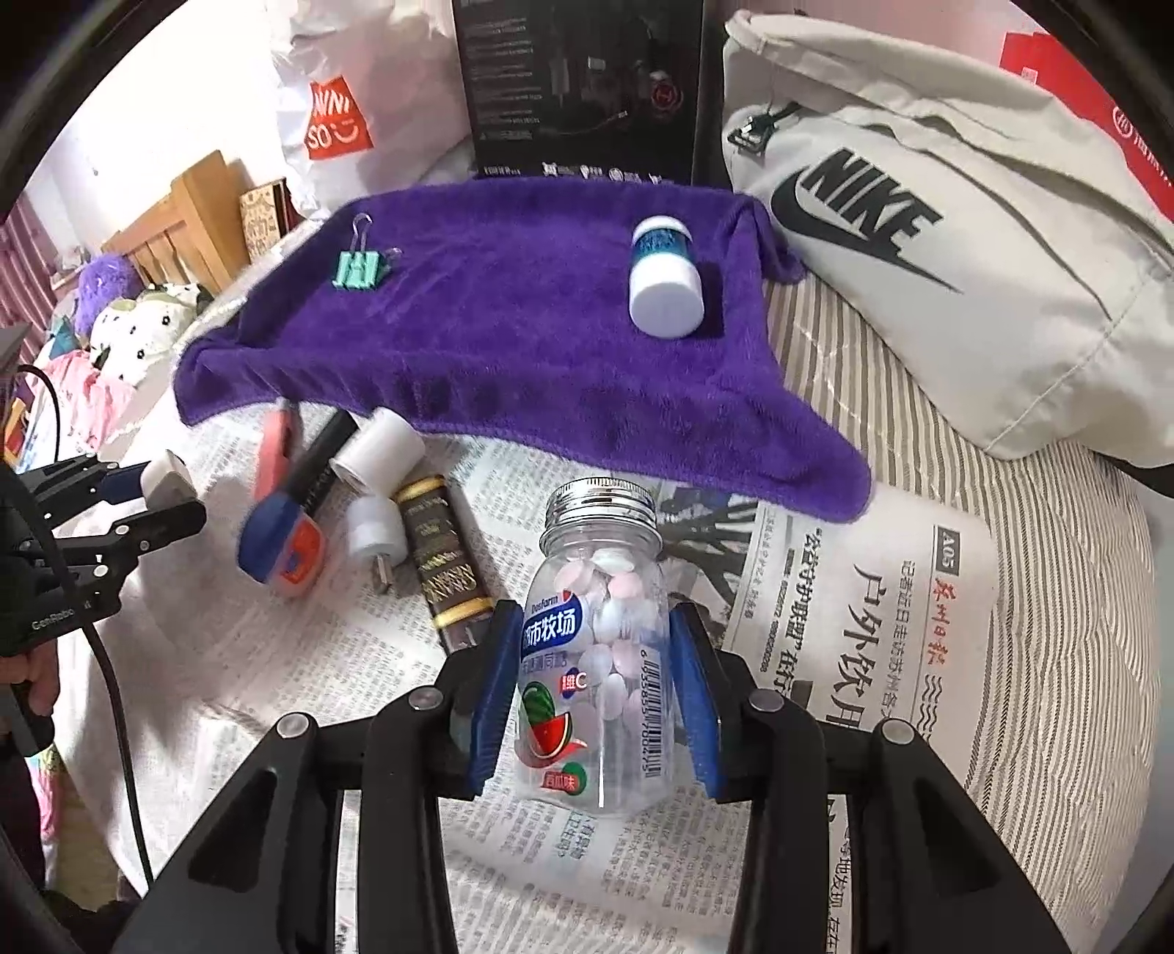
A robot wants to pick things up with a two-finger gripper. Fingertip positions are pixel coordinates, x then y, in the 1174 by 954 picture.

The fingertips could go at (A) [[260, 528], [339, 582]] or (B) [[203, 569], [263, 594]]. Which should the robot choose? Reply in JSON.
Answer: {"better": "A", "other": "finger_hits_object"}

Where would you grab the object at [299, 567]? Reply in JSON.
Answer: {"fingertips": [[261, 647], [331, 472]]}

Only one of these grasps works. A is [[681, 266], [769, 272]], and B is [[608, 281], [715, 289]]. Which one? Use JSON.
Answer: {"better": "B", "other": "finger_hits_object"}

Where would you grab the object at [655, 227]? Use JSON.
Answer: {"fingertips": [[612, 285], [710, 287]]}

